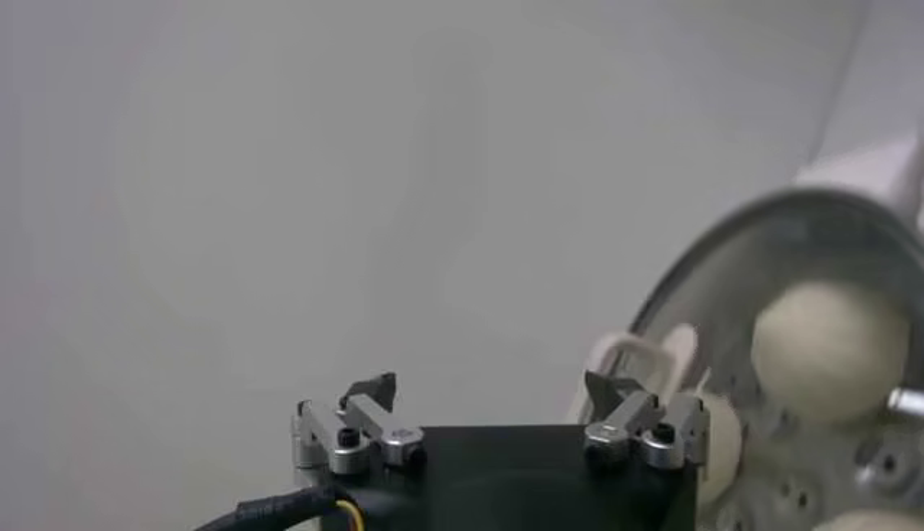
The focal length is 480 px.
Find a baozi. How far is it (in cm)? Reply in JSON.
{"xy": [823, 348], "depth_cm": 23.9}
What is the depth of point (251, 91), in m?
0.561
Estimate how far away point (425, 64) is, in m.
0.574
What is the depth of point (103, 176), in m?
0.550
